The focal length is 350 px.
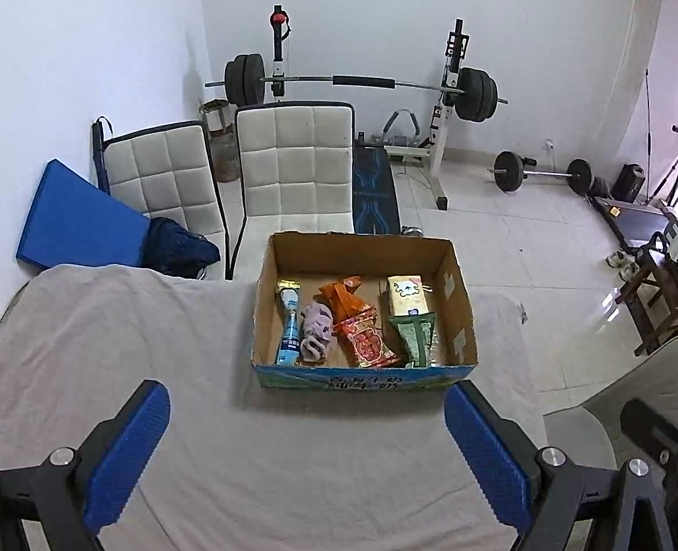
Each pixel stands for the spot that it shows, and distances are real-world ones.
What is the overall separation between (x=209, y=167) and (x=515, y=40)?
202.7 cm

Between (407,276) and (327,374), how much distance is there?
24.9cm

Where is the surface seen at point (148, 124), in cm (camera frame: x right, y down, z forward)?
(-79.7, -65.6, 123.5)

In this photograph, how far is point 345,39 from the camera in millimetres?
1720

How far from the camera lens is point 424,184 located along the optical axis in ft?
7.14

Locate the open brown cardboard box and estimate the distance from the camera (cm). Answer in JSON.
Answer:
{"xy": [362, 315], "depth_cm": 60.7}

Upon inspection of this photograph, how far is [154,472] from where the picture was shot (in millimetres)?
420

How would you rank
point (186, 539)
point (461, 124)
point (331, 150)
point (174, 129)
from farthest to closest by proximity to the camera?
point (461, 124), point (331, 150), point (174, 129), point (186, 539)

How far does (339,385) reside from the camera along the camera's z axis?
0.52 metres

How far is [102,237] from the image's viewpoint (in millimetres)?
846

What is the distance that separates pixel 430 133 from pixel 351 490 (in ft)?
7.08

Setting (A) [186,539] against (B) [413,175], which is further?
(B) [413,175]

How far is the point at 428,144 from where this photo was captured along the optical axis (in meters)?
2.22

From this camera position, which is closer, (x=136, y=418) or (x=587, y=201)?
(x=136, y=418)

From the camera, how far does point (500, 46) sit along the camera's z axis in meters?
1.69

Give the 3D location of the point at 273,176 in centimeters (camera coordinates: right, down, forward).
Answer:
(-22.4, -34.6, 116.7)

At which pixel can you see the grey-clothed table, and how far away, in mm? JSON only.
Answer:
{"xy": [244, 492], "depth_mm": 424}

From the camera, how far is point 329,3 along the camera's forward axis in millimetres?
1540

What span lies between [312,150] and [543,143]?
2.10 meters
